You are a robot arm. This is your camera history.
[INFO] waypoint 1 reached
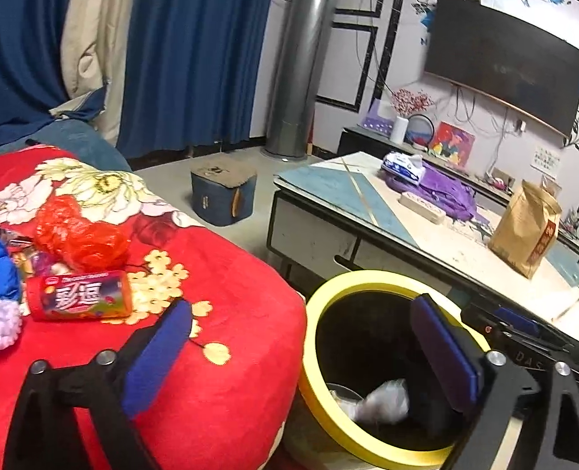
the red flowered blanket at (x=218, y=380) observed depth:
0.15 m
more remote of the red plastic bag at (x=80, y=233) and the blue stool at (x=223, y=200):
the blue stool
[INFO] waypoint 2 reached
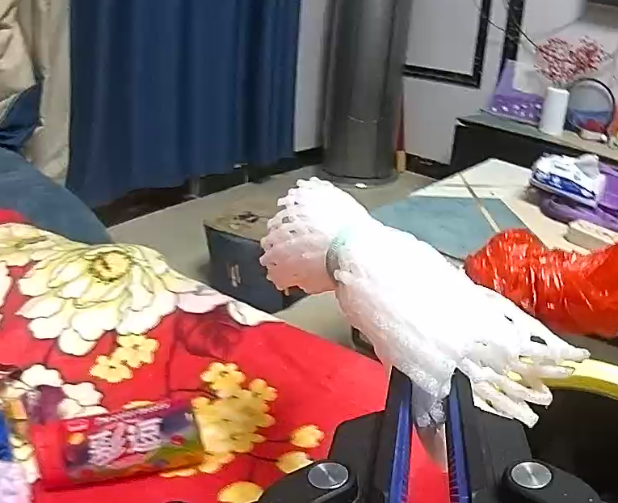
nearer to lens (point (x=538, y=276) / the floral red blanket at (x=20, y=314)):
point (x=538, y=276)
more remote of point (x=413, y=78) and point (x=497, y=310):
point (x=413, y=78)
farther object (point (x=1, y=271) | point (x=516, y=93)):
point (x=516, y=93)
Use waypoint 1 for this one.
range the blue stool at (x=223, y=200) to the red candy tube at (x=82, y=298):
1.13 m
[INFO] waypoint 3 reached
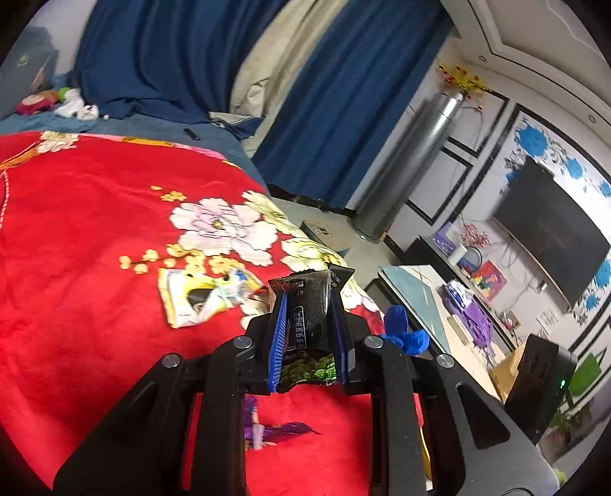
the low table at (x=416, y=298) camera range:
0.89 m
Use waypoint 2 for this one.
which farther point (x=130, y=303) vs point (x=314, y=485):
point (x=130, y=303)
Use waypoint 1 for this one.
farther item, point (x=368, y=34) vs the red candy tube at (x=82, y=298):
point (x=368, y=34)
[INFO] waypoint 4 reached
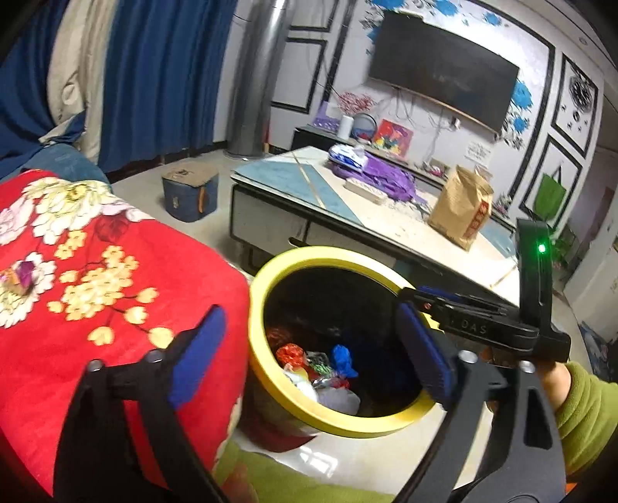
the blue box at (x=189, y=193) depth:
1.08 m
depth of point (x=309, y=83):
1.89 m
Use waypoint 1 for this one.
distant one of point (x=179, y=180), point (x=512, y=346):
point (x=179, y=180)
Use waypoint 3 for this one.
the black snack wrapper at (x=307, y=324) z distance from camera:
0.11 m
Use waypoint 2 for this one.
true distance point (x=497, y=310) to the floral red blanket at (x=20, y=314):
0.36 m
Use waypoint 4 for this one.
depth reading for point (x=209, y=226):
1.20 m
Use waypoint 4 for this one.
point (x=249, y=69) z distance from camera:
1.65 m
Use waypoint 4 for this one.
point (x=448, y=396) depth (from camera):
0.06 m
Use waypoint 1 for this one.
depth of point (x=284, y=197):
0.84 m
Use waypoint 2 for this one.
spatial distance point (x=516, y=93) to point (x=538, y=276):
2.09 m
